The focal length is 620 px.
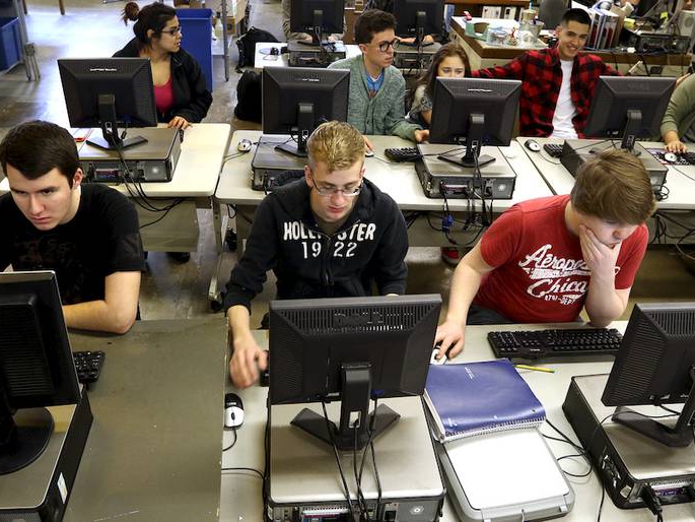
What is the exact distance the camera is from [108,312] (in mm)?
1566

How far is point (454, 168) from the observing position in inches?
100

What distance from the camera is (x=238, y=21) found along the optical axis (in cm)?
632

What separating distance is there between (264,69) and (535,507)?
185 centimetres

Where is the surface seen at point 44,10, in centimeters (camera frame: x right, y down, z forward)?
(-377, -311, 781)

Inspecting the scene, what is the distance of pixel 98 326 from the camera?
157 centimetres

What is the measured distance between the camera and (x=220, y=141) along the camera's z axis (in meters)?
2.87

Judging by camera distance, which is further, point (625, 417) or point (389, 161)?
point (389, 161)

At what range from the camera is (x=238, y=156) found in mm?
2806

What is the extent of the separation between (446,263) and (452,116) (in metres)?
1.06

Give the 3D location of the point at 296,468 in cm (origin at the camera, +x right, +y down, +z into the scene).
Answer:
(-10, 41, 121)

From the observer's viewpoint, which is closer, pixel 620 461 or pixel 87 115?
pixel 620 461

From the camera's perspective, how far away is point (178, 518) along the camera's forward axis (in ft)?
3.74

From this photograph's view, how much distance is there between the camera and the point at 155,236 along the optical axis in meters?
2.67

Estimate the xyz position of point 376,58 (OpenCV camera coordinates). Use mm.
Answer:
(148, -1012, 3083)

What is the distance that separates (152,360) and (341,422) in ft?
1.75

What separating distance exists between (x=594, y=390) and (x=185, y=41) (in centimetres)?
458

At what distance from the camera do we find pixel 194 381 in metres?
1.44

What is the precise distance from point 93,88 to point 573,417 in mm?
2062

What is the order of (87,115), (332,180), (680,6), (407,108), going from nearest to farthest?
1. (332,180)
2. (87,115)
3. (407,108)
4. (680,6)

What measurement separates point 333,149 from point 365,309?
53 centimetres

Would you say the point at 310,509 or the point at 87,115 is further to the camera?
the point at 87,115

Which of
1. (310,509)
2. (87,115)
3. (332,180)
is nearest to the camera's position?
(310,509)
